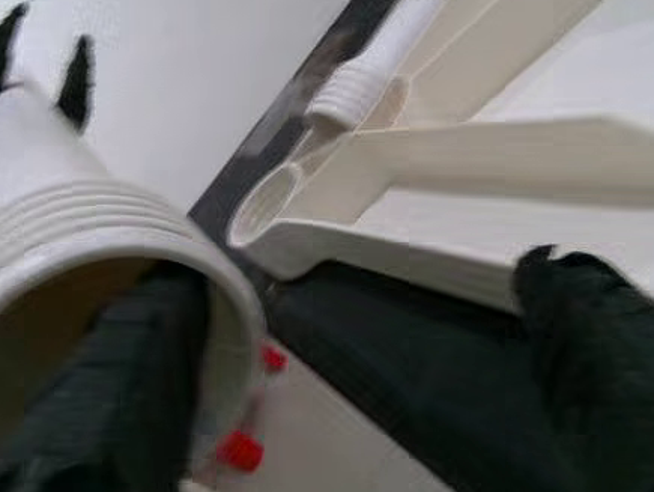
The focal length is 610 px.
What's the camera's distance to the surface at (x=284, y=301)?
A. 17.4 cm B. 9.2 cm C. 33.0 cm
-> C
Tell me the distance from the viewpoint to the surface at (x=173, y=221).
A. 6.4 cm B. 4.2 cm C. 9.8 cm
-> C
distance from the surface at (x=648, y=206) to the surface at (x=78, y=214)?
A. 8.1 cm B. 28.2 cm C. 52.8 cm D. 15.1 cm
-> D
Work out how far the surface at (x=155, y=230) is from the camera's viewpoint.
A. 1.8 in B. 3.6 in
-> B
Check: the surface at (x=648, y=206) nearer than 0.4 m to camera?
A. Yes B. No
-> A
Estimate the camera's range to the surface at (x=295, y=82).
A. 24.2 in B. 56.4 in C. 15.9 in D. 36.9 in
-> A
